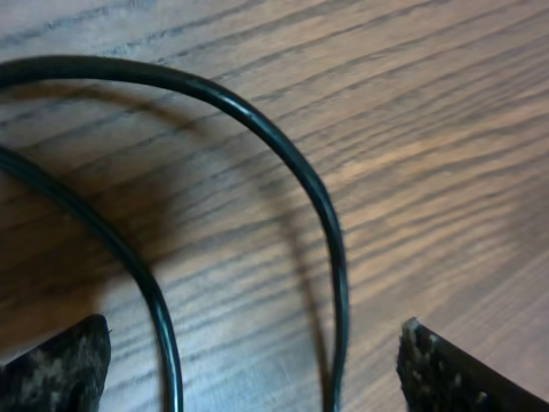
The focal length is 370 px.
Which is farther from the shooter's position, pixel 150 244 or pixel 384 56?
pixel 384 56

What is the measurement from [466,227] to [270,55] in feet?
0.359

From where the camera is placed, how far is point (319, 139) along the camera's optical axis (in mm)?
122

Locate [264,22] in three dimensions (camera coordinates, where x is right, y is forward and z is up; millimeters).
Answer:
(-3, 108, 54)

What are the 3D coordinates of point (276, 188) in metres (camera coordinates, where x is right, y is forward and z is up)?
(0.000, 0.118, 0.006)

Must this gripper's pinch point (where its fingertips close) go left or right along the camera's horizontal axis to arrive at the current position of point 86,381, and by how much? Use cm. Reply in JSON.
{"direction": "left", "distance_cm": 3.8}

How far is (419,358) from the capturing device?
87 mm

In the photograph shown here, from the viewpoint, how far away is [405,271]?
0.485ft

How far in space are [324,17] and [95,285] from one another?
104 millimetres

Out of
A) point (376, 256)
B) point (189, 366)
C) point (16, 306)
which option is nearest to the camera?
point (16, 306)

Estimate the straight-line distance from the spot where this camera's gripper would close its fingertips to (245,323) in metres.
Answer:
0.027

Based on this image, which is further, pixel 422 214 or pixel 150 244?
pixel 422 214

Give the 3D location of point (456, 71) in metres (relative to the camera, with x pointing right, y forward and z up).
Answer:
(0.069, 0.144, 0.051)

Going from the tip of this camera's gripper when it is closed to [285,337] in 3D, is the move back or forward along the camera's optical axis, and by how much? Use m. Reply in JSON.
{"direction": "forward", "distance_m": 0.033}

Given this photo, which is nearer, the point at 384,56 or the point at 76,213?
the point at 76,213

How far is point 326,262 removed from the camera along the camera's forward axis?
131 millimetres

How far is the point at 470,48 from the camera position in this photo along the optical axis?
5.71 inches

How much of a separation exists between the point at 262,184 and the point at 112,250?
0.047 m

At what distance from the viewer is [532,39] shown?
15.9cm

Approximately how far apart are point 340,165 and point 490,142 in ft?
0.246

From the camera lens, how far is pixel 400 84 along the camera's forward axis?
0.133m

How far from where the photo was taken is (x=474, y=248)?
0.164 m

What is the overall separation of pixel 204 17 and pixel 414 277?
12.1 centimetres

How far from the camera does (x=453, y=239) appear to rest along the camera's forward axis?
0.157m

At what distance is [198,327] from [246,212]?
0.039 metres

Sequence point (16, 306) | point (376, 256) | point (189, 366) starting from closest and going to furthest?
point (16, 306) < point (189, 366) < point (376, 256)

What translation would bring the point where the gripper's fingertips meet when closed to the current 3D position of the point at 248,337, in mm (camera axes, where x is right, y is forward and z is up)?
(-4, 27, -9)
